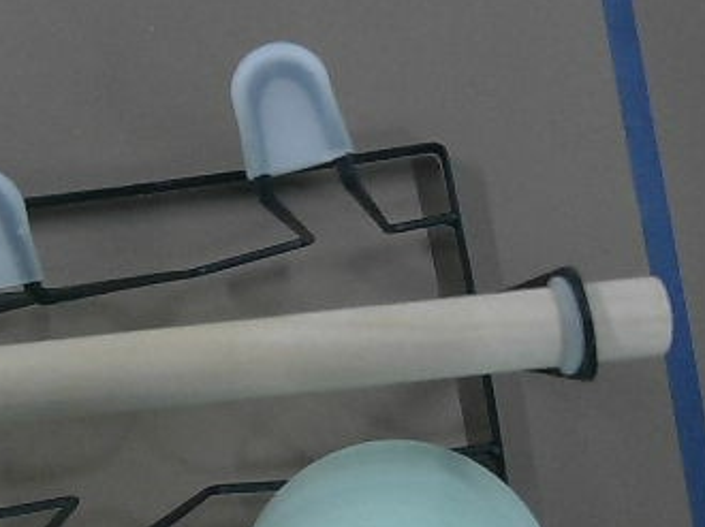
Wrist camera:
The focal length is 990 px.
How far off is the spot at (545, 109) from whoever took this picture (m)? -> Somewhere near 0.352 metres.
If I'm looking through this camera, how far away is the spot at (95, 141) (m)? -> 0.352 metres or so.
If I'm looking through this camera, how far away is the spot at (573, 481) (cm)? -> About 34.2 centimetres.
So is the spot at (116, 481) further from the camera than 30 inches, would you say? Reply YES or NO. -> NO
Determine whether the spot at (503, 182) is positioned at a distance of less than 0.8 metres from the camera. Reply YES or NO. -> YES
